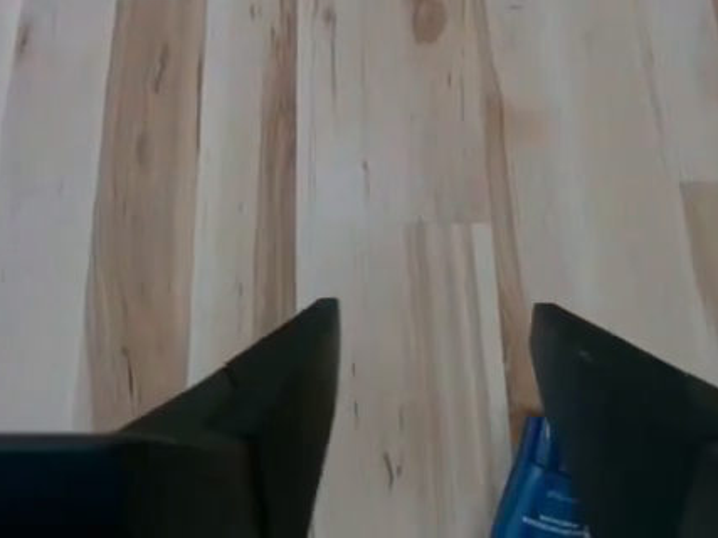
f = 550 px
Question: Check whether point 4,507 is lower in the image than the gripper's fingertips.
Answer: yes

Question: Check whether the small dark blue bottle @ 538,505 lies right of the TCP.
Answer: yes

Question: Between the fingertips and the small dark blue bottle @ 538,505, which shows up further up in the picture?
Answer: the fingertips

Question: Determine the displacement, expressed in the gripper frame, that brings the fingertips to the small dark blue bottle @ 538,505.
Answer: 4.6 cm to the right, 10.5 cm down, 5.9 cm forward

